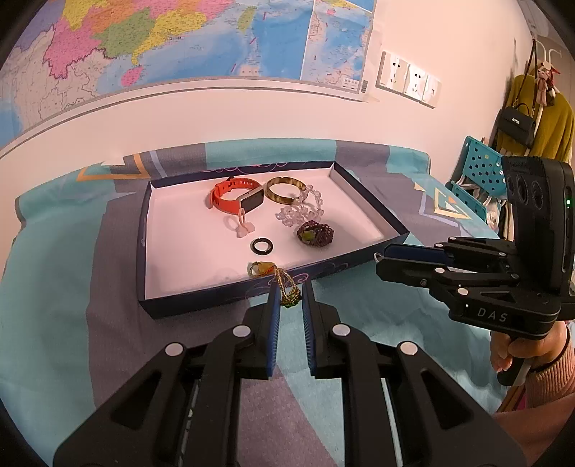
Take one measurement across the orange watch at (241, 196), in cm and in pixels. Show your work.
True span ≈ 7.0 cm
Edge pixels: (210, 192), (263, 199)
Apparent span = sqrt((263 - 210)^2 + (199 - 192)^2) = 53 px
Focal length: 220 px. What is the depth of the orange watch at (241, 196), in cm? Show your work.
Distance from the camera = focal length * true span / apparent span = 220 * 7.0 / 53 = 29.1 cm
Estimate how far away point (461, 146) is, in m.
0.639
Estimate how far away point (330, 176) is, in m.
0.379
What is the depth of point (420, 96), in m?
0.414
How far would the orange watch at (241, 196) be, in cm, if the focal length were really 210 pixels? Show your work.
Distance from the camera = focal length * true span / apparent span = 210 * 7.0 / 53 = 27.7 cm
